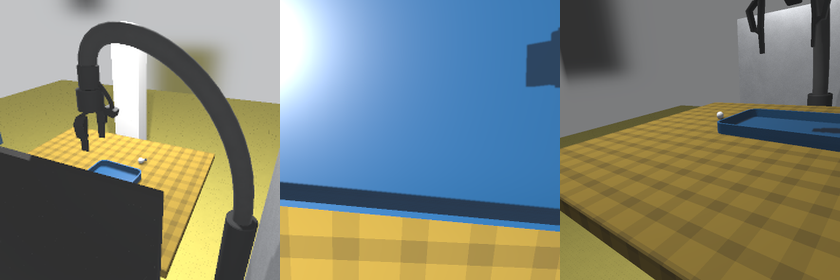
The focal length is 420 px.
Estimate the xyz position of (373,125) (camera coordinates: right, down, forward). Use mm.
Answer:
(-33, -10, 301)

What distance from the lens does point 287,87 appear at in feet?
0.96

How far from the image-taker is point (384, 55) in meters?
0.28

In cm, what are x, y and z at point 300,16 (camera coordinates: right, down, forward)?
(-7.7, -8.0, 27.7)

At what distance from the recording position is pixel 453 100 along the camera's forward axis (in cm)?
29.3

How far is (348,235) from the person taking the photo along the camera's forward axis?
33.5 cm

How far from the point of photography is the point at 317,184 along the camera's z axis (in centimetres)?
31.7

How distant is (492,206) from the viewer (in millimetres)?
315

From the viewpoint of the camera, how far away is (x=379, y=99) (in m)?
0.29

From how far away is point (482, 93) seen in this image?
0.955ft

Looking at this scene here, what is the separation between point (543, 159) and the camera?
0.31 m
